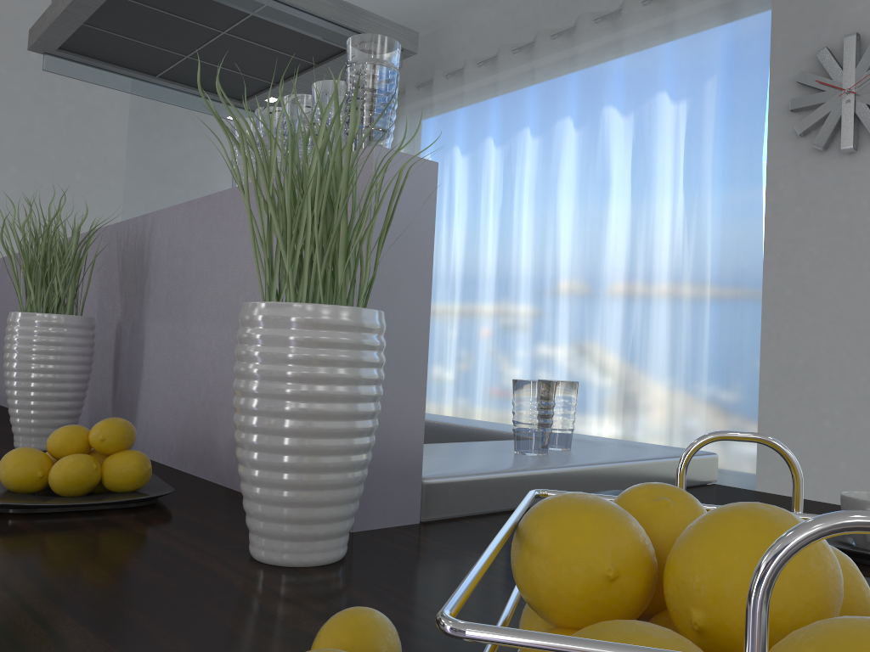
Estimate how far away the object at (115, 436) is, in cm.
95.7
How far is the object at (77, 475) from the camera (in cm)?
91.7
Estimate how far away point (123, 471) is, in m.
0.92
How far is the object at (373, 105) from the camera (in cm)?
97.4
